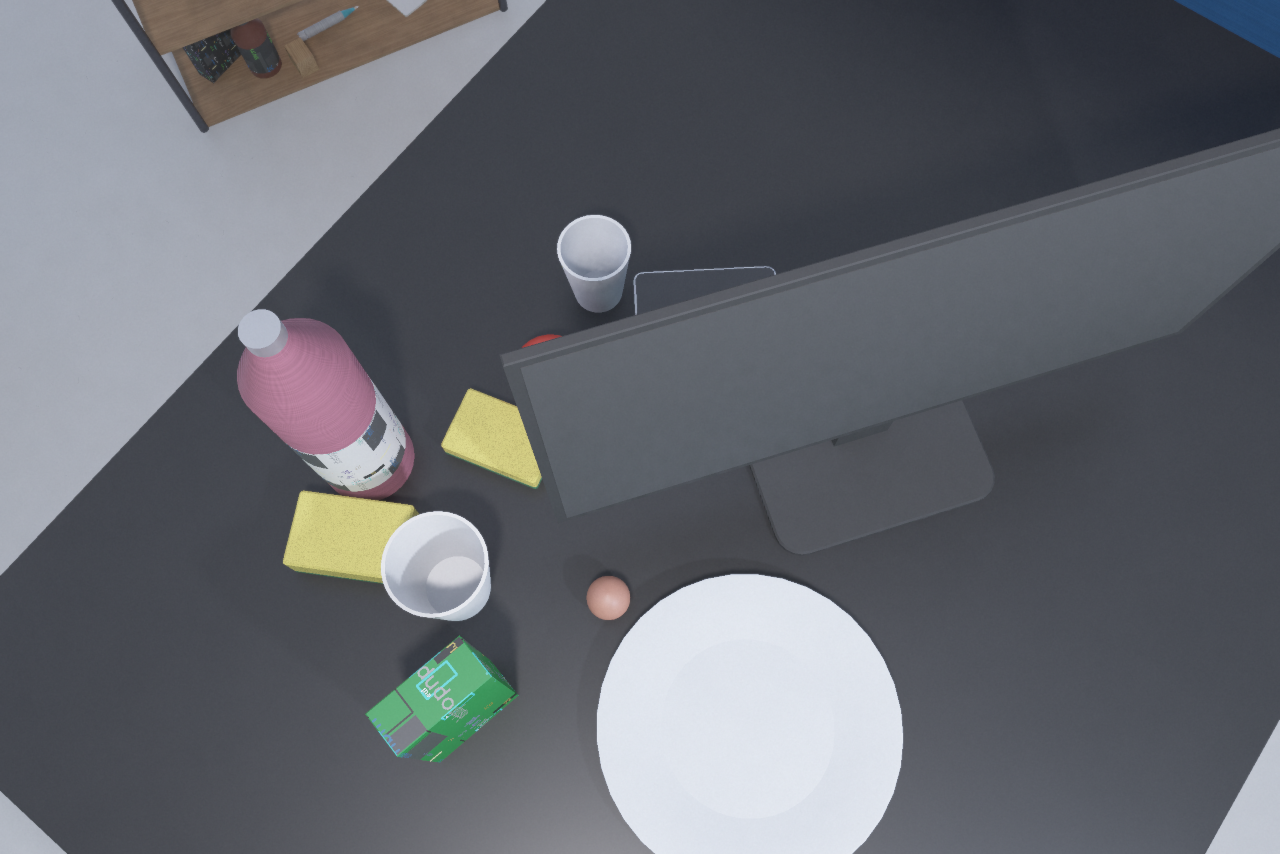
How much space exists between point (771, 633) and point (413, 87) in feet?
4.801

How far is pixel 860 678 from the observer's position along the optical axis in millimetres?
967

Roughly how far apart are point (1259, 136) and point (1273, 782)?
4.477 ft

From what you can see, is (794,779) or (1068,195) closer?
(1068,195)

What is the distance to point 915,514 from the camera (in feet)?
3.343

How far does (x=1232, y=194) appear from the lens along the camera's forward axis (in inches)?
27.62

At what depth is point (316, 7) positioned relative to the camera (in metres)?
2.111

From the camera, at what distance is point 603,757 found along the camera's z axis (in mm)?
940

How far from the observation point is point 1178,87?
1.178 meters

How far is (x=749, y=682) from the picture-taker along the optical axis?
97.7 centimetres

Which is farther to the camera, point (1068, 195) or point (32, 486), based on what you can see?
point (32, 486)

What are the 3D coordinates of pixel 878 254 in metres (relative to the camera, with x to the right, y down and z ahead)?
(0.137, -0.099, 0.621)

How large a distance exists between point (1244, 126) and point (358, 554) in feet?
3.346

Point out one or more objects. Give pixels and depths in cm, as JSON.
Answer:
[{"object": "cup", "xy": [595, 258], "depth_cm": 109.1}, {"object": "box", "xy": [442, 703], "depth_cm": 81.1}]

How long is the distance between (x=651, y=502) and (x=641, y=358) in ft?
1.314

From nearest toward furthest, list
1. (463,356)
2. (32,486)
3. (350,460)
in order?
(350,460) < (463,356) < (32,486)

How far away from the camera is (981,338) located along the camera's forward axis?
2.711 ft

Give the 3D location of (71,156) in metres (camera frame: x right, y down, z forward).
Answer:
(-1.059, -0.504, 2.018)
